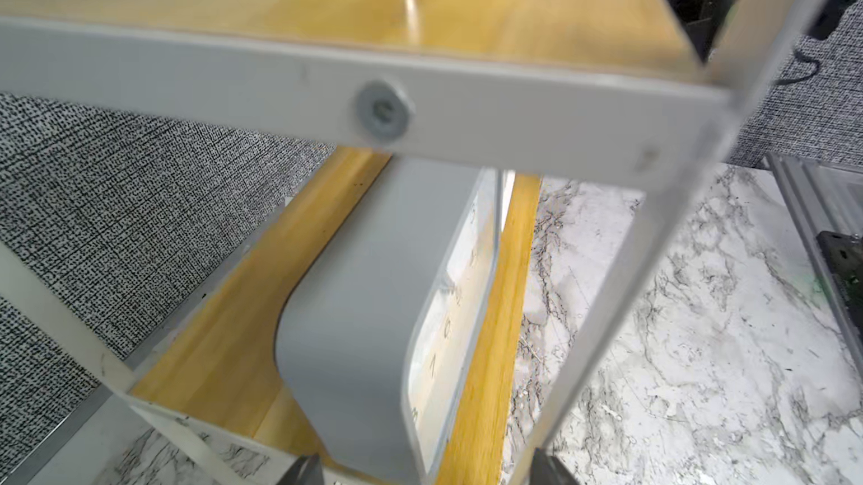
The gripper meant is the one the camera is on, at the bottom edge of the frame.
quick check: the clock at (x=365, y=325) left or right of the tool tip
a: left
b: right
a: left
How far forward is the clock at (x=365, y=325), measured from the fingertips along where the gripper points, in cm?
2.3cm
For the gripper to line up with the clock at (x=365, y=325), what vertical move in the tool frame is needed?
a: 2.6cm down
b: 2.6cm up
b: 2.6cm up
